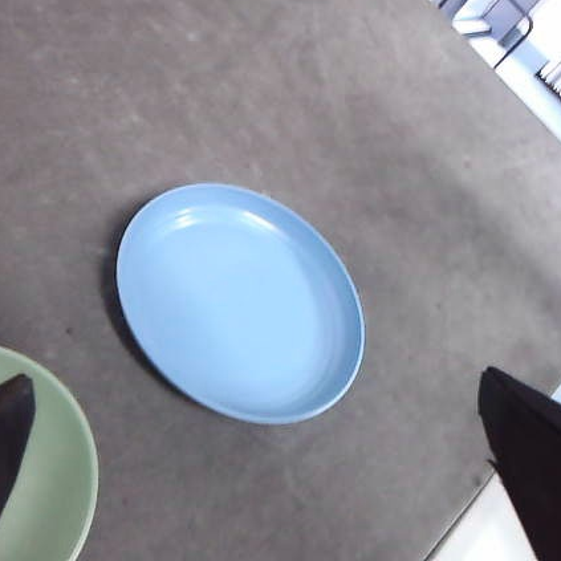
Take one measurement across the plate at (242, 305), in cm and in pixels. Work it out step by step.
Real size: about 19.7 cm
Edge pixels: (144, 207), (337, 400)
Size in pixels = sqrt((337 - 144)^2 + (400 - 207)^2) = 273 px
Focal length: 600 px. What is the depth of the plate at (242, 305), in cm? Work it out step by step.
Distance from the camera = focal length * real size / size in pixels = 600 * 19.7 / 273 = 43.3 cm
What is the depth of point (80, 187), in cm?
45.8
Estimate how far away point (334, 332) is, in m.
0.48
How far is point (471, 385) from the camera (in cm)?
53.3
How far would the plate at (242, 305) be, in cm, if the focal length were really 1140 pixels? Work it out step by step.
Distance from the camera = focal length * real size / size in pixels = 1140 * 19.7 / 273 = 82.3 cm
